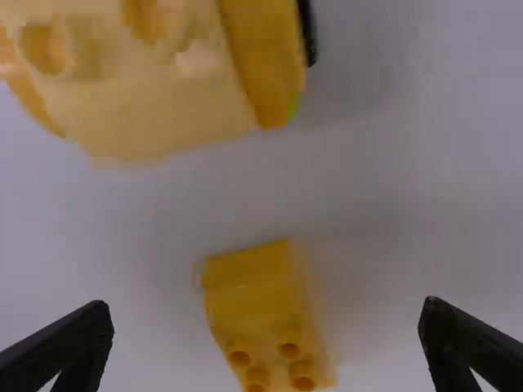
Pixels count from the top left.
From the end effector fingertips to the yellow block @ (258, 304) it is 4mm.
